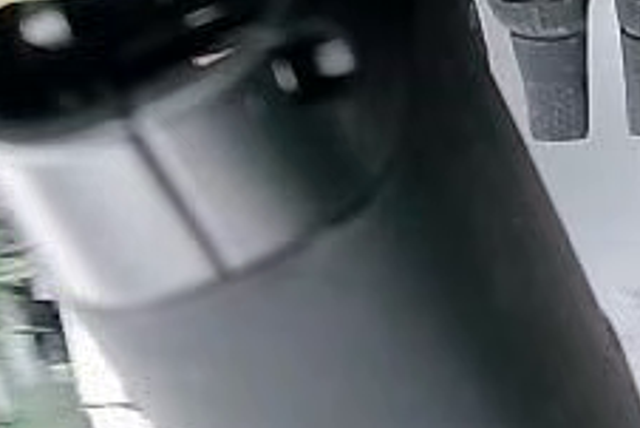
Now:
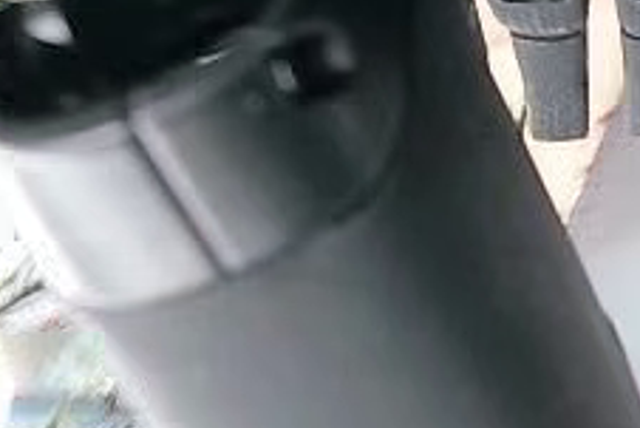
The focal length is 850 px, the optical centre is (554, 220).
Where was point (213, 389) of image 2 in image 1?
on the gripper
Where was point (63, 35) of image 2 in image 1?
on the gripper
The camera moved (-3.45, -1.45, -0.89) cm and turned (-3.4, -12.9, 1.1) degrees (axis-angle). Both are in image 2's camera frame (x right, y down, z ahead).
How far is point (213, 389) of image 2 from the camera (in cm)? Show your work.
In image 1: it moves with the camera, so can't triangulate
Estimated depth: about 6.8 cm
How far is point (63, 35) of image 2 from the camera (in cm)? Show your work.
In image 1: it moves with the camera, so can't triangulate
Estimated depth: about 5.9 cm
